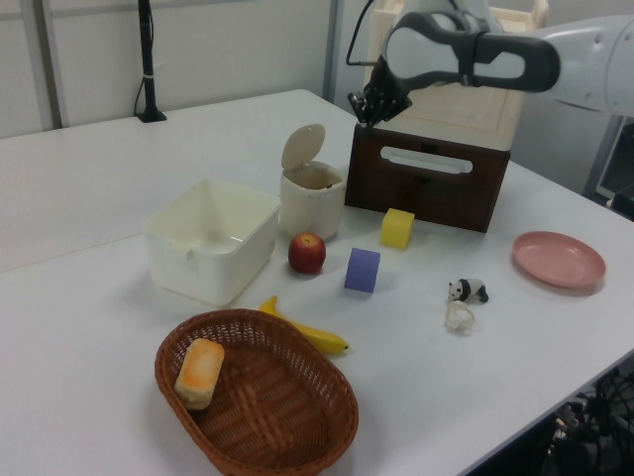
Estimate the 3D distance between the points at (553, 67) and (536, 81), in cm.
2.4
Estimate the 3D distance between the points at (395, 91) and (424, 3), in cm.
16.1
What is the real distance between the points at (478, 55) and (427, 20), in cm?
9.7
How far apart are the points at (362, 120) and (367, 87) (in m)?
0.064
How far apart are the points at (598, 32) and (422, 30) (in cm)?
21.5
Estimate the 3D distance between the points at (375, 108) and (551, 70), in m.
0.403
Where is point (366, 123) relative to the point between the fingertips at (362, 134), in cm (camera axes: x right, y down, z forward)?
0.4, -1.4, -3.6
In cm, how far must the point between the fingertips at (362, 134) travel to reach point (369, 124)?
4.2
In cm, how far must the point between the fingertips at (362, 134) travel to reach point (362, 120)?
5.9
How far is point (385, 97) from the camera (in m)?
1.041
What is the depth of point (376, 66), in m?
1.000
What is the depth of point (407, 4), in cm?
89.9
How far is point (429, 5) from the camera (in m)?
0.869
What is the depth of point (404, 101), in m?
1.081
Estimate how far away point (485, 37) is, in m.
0.728
